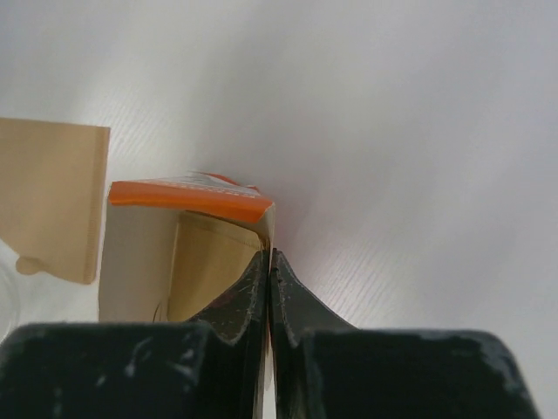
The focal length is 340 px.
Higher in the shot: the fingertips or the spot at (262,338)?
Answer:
the fingertips
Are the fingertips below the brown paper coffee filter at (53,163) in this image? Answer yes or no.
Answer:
yes
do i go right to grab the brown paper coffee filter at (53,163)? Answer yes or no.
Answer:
no
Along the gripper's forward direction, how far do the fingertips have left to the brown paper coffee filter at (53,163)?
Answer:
approximately 0.103 metres
